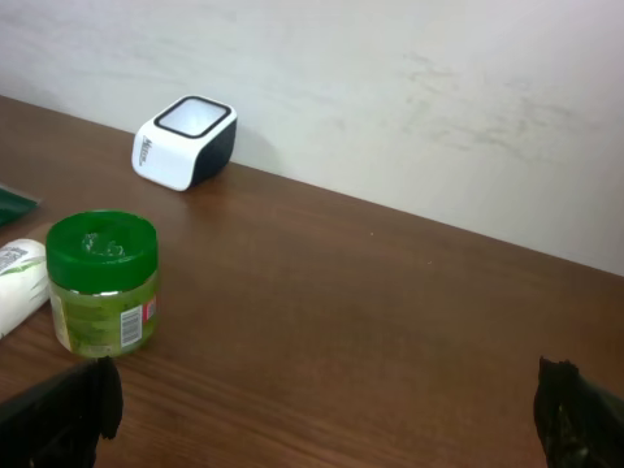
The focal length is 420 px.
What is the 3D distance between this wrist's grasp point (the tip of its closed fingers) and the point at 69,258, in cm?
21.3

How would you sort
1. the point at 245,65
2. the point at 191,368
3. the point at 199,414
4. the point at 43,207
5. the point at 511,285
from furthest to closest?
the point at 245,65 → the point at 511,285 → the point at 43,207 → the point at 191,368 → the point at 199,414

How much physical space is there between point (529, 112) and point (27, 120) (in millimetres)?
698

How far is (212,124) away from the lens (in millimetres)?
538

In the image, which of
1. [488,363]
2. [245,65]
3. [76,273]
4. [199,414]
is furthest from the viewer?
[245,65]

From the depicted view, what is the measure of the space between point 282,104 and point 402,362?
39.3 cm

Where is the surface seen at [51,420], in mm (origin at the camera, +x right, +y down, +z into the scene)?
(-46, 33, 74)

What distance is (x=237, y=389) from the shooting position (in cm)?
29.5

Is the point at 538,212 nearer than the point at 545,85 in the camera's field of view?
No

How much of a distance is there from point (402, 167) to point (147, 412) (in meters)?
0.454

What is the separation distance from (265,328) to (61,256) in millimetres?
165

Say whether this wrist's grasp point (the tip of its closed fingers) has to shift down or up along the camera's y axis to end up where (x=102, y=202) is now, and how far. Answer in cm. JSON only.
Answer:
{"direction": "up", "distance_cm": 7.0}

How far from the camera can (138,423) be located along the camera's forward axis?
0.847 feet

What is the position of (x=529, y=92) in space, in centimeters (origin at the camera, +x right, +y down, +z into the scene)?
(27.1, -17.5, 51.8)

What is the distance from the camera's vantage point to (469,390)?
342 mm

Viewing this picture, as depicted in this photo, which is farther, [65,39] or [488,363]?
[65,39]

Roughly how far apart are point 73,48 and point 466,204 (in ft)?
2.029

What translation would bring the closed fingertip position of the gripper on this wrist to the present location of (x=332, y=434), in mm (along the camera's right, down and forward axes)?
(13, 99, 185)

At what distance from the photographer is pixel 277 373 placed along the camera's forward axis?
315 mm

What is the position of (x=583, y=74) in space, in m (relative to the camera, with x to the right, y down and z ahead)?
(0.325, -0.191, 0.497)

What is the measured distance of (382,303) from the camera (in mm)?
419

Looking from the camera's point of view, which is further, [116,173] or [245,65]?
[245,65]

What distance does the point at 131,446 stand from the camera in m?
0.245

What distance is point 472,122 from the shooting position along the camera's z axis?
54.9cm

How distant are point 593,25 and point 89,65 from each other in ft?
2.203

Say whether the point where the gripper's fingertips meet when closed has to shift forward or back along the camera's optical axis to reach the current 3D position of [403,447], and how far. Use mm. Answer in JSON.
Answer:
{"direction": "forward", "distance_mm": 188}

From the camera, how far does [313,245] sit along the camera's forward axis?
19.22 inches
